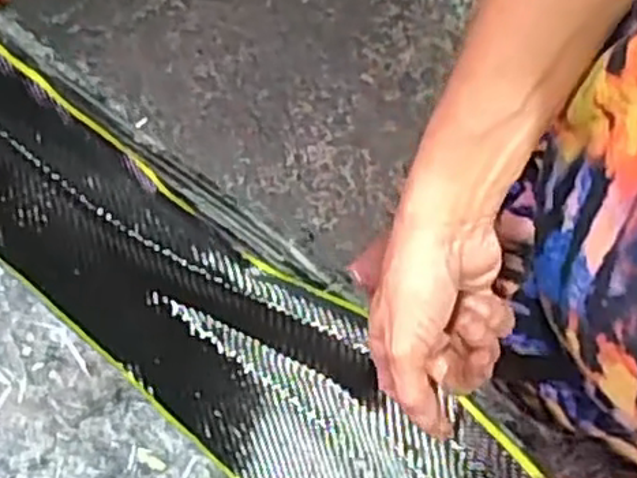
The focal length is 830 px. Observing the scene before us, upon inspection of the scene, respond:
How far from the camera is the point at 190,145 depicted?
143.2cm

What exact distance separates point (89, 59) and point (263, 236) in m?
1.012

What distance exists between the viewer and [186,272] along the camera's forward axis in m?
0.571

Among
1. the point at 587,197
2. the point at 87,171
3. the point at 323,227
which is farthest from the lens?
the point at 323,227

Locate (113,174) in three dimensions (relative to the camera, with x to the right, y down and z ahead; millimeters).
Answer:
(-149, -47, 591)

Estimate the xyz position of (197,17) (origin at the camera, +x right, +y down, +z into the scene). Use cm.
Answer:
(-22.2, -40.4, 148.6)

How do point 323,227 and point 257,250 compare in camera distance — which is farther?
point 323,227

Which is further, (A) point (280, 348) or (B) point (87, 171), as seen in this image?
(B) point (87, 171)

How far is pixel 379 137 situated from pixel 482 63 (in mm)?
1074

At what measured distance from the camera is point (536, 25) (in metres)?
0.397

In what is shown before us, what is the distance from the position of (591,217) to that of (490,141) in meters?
0.071

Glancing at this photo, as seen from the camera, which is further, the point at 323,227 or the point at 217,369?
the point at 323,227

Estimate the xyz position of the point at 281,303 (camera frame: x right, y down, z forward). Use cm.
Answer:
(-2.5, 4.3, 55.6)

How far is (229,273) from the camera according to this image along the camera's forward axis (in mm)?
568

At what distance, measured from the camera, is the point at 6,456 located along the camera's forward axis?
0.592 meters

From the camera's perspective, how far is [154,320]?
1.753ft

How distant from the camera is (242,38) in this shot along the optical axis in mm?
1488

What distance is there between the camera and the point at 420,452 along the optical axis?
51.1cm

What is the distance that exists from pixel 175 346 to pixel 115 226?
10.7 centimetres

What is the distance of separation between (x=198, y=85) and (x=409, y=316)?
109.3 cm

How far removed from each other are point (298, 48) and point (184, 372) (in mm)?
1062

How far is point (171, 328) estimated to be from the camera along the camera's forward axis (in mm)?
535

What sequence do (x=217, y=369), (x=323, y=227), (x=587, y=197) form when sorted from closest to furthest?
(x=587, y=197) → (x=217, y=369) → (x=323, y=227)
